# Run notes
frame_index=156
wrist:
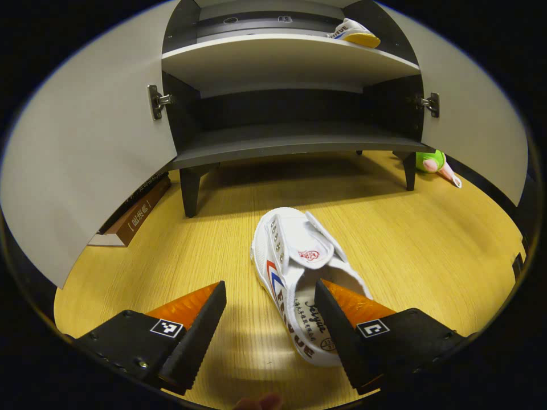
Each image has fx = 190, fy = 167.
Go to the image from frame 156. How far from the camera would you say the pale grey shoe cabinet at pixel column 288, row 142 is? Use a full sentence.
The depth of the pale grey shoe cabinet at pixel column 288, row 142 is 250mm.

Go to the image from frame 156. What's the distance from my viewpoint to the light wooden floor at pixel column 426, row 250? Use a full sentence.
The camera sees the light wooden floor at pixel column 426, row 250 at a depth of 192mm.

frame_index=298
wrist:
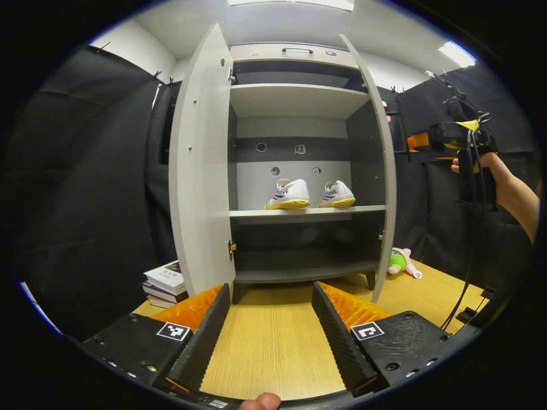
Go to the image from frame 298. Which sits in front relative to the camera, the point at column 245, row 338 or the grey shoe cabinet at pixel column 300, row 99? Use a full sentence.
The nearer to the camera, of the point at column 245, row 338 and the grey shoe cabinet at pixel column 300, row 99, is the point at column 245, row 338.

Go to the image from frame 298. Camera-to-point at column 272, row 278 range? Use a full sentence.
In camera coordinates, the point at column 272, row 278 has a depth of 465mm.

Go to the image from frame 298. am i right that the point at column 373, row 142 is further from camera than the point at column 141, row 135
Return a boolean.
false

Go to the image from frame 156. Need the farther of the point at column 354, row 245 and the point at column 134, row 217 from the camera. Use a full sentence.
Between the point at column 354, row 245 and the point at column 134, row 217, the one lying at greater depth is the point at column 134, row 217.

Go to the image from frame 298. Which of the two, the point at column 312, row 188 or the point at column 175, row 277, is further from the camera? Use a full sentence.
Of the point at column 312, row 188 and the point at column 175, row 277, the more distant from the viewpoint is the point at column 312, row 188.

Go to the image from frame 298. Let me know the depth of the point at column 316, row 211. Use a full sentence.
The depth of the point at column 316, row 211 is 475mm.

